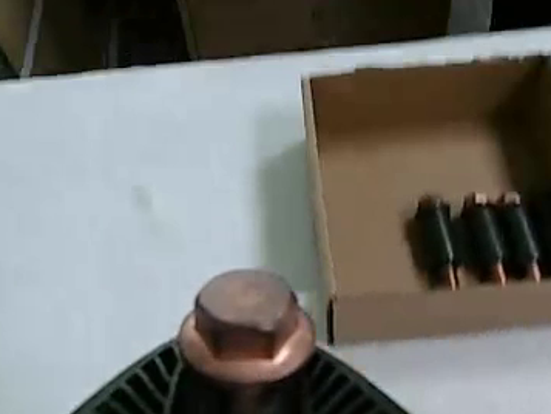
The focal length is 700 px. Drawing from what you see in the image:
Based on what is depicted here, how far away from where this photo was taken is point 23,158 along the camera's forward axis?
48.4cm

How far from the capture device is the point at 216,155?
18.56 inches

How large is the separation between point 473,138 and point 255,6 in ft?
3.181

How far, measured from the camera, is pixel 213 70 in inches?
20.60

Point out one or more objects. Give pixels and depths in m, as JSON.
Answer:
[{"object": "cardboard box", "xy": [357, 135], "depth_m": 0.467}]

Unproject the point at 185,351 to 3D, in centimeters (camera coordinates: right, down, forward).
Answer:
(-1.5, 2.4, 11.4)

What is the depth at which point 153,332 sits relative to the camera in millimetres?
392

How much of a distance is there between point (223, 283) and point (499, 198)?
332 millimetres

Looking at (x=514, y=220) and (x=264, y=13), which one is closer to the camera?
(x=514, y=220)

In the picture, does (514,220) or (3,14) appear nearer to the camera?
(514,220)

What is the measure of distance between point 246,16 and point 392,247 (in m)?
1.039

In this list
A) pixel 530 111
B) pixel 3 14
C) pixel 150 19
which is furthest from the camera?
pixel 150 19

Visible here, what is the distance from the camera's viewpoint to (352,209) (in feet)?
1.417

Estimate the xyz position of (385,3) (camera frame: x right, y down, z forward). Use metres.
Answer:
(0.210, -0.388, 1.356)

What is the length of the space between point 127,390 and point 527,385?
0.300 metres

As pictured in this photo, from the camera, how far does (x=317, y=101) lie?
17.55 inches

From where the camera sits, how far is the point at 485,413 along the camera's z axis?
1.146 ft

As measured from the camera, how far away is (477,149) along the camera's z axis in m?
0.452
